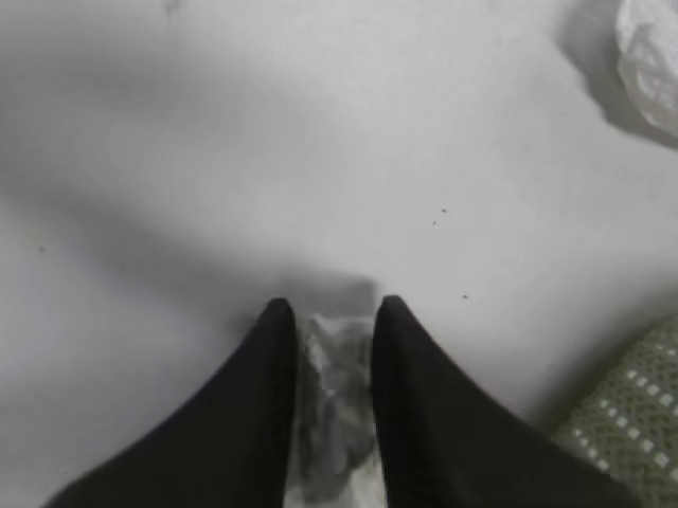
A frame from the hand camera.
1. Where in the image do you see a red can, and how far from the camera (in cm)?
Not in the image.
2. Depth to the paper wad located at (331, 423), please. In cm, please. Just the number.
11.6
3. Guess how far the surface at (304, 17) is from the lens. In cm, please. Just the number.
11.1
